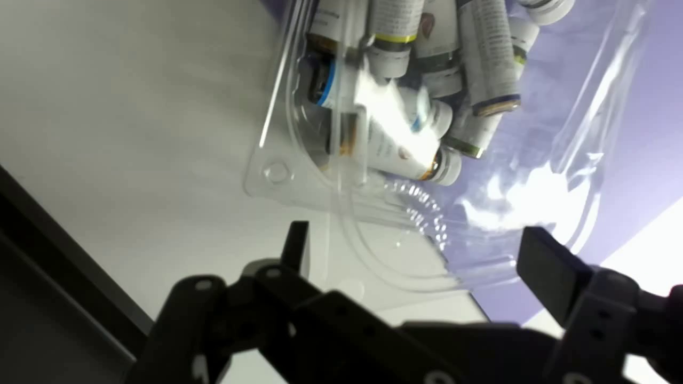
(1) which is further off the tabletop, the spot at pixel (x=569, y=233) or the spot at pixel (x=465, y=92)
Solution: spot at pixel (x=465, y=92)
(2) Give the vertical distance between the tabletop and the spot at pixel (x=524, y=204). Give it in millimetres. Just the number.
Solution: 0
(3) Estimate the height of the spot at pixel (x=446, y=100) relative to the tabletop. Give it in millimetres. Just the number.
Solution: 28
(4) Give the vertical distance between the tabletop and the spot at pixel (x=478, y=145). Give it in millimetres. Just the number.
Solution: 35
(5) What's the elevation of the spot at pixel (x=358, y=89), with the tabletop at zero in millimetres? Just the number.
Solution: 28
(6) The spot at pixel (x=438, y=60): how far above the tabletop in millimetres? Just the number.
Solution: 28
